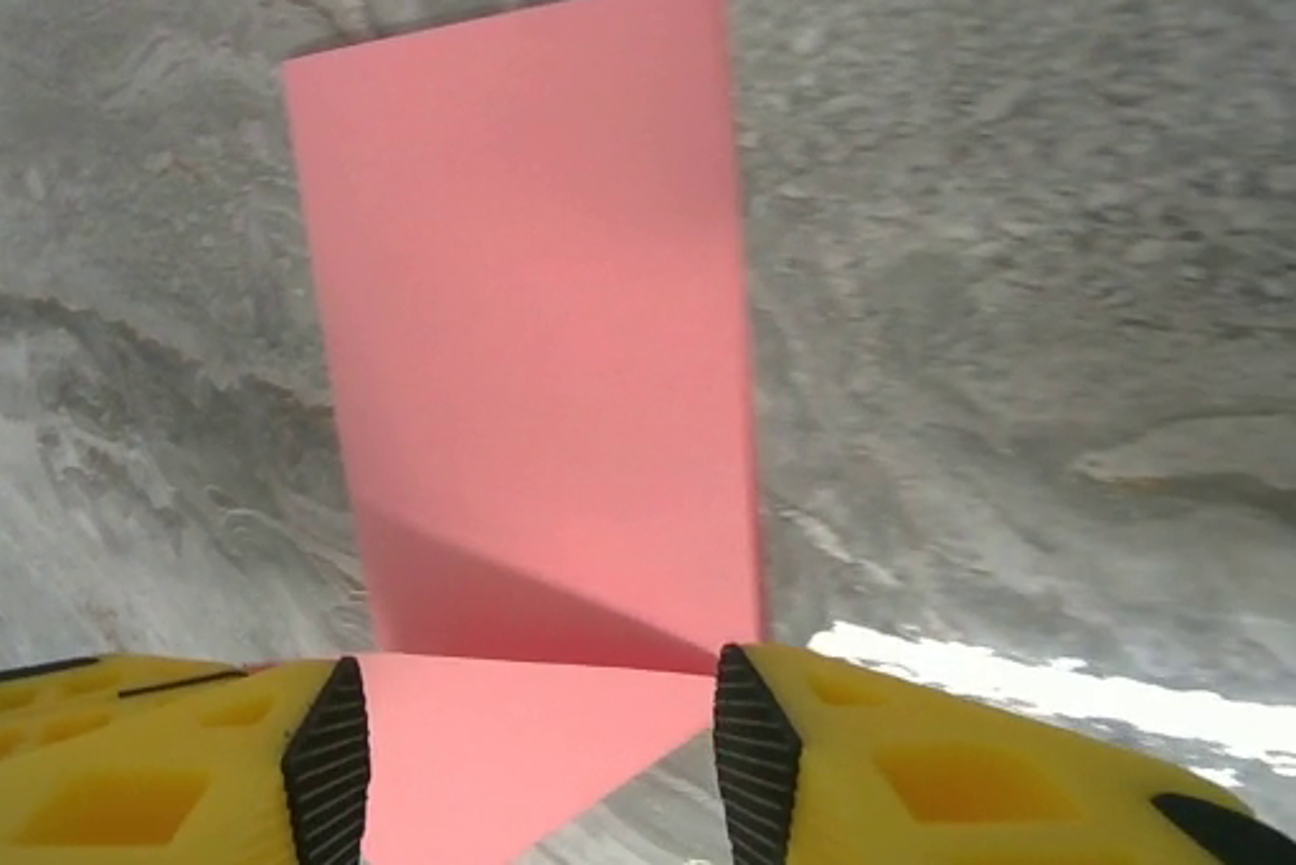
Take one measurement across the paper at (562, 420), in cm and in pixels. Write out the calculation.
Real size ≈ 10.5 cm
Edges: (500, 15), (601, 667)
Size in the image = √((601 − 500)² + (667 − 15)²) = 660 px
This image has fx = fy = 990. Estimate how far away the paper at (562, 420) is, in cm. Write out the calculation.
Depth = focal length × real size ÷ size in the image = 990 × 10.5 ÷ 660 = 15.8 cm
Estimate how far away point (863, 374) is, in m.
0.120
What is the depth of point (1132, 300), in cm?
9.7
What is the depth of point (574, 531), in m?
0.161
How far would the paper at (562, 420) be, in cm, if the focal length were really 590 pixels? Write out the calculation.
Depth = focal length × real size ÷ size in the image = 590 × 10.5 ÷ 660 = 9.4 cm
